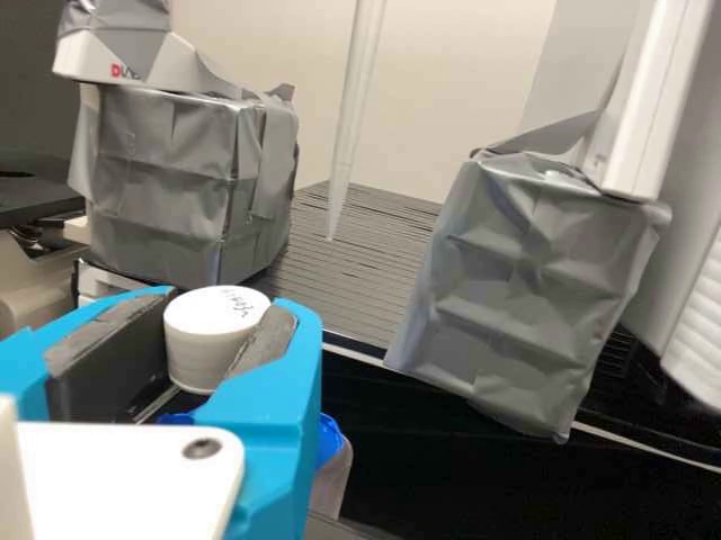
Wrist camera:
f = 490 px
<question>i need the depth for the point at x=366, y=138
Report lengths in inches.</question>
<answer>30.6 in</answer>
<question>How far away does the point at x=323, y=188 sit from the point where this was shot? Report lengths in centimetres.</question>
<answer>69.2 cm</answer>
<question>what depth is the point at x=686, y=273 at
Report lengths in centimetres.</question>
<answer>22.0 cm</answer>
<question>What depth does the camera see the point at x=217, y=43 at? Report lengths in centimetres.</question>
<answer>82.1 cm</answer>
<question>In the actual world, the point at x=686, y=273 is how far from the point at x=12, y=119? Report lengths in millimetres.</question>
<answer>1160 mm</answer>
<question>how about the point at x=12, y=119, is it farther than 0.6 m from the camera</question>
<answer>yes</answer>
